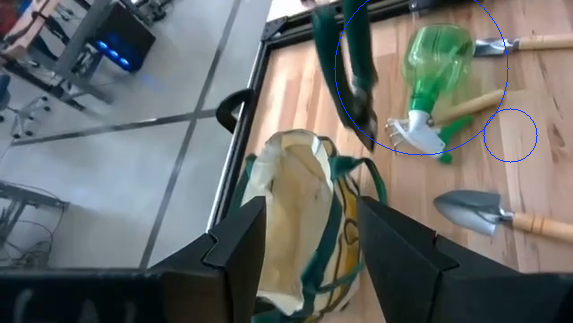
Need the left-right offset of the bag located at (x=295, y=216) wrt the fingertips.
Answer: Left: 3 millimeters.
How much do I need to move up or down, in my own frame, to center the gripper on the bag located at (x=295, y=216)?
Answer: Down: 97 millimeters.
